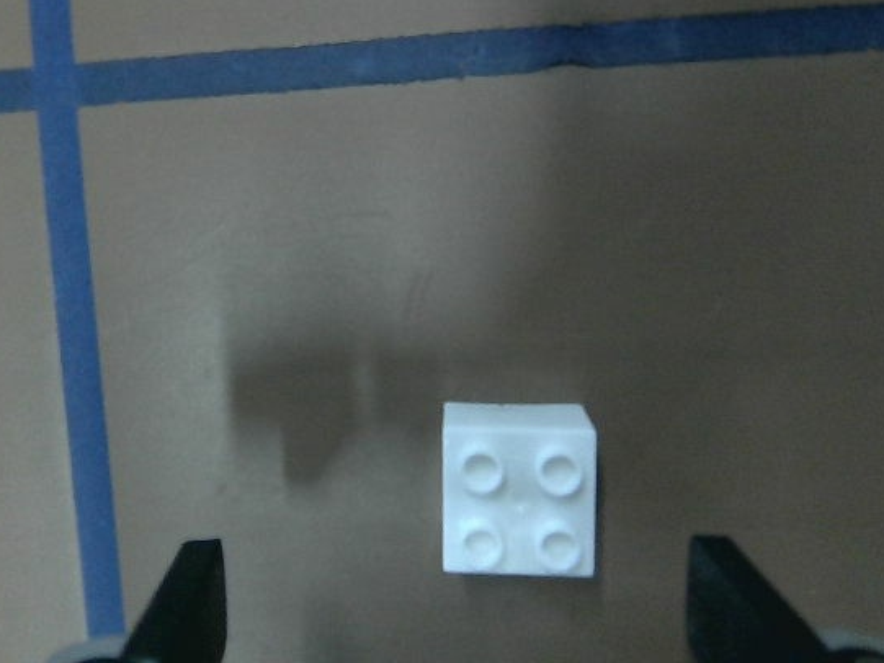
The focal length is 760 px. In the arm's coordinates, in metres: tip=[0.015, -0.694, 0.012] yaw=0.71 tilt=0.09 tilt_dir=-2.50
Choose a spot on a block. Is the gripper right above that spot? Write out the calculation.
Block: at (518, 459)
Going straight down, the gripper lands at: (460, 540)
Error right in the picture ≈ 0.012 m
Error up in the picture ≈ 0.017 m
Picture right, in the arm's axes = (cos(yaw), sin(yaw)) = (cos(0.71), sin(0.71)) = (0.758, 0.652)
Picture up, in the arm's axes = (-sin(yaw), cos(yaw)) = (-0.652, 0.758)
Move = error right * picture right + error up * picture up = 0.012 * (0.758, 0.652) + 0.017 * (-0.652, 0.758) = (-0.002, 0.021) m
Goal = tip + move = (0.015, -0.694) + (-0.002, 0.021) = (0.013, -0.673) m
Length of the move = sqrt((-0.002)^2 + 0.021^2) = 0.021 m
Lined up (within 0.02 m)? 0.021 >= 0.02, so no
